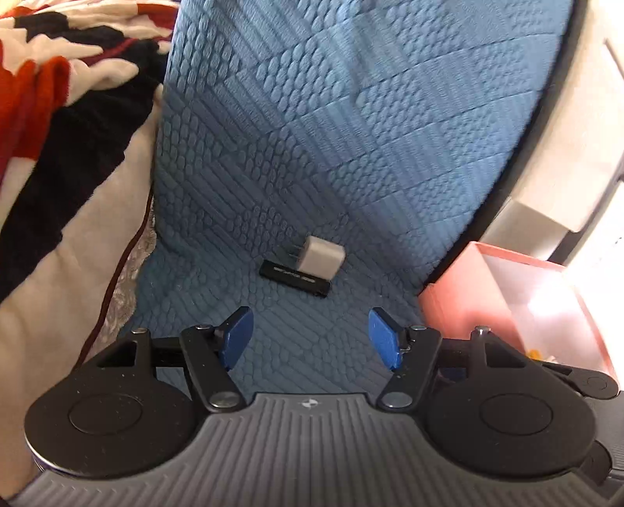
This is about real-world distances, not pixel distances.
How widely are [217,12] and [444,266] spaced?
1.224ft

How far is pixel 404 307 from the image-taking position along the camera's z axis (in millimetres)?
351

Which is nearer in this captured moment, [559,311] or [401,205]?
[401,205]

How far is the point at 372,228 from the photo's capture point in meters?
0.319

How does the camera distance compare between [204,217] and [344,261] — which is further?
[344,261]

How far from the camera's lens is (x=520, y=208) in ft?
0.980

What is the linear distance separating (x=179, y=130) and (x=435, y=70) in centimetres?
22.2

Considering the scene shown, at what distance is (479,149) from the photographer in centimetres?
25.2

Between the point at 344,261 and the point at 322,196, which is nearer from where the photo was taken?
the point at 322,196

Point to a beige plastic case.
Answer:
(577, 164)

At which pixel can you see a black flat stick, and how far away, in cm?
[295, 278], 32.1 cm

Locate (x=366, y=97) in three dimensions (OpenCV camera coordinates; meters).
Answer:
(0.042, -0.126, 0.219)

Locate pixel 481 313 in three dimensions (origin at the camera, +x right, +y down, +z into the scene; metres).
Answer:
(0.198, 0.076, 0.306)

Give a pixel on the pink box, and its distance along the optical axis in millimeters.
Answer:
(449, 308), 355 millimeters

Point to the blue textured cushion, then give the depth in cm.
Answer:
(351, 129), 23.8 cm

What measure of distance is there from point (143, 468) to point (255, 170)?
0.800 feet

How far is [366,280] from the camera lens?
35.7cm

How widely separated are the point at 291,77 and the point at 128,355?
21.4 centimetres

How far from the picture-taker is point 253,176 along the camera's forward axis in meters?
0.255

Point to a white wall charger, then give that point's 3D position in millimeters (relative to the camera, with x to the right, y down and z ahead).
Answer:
(322, 257), at (8, 9, 320)

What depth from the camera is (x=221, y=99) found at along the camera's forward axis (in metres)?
0.204

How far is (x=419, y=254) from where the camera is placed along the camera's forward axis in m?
0.348
